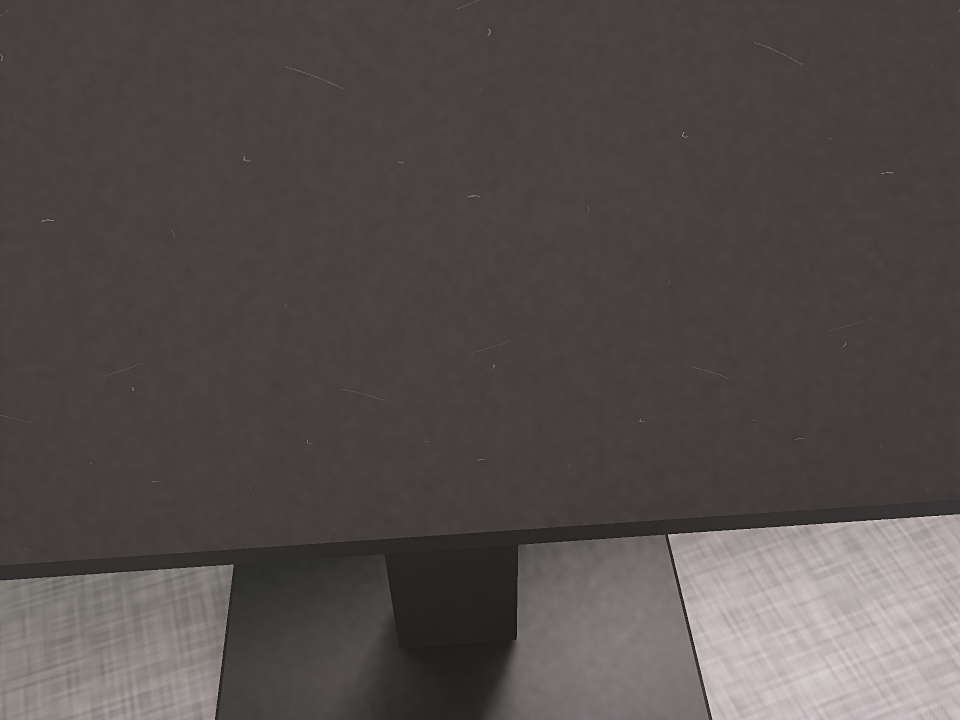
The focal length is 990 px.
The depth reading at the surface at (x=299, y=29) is 0.231 meters.
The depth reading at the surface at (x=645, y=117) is 0.255 meters.
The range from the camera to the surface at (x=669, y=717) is 0.437 meters.
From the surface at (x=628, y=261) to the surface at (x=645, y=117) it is 0.048 meters.
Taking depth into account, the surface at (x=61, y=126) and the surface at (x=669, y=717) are 0.343 meters apart.
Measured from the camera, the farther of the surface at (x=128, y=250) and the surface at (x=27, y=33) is the surface at (x=128, y=250).
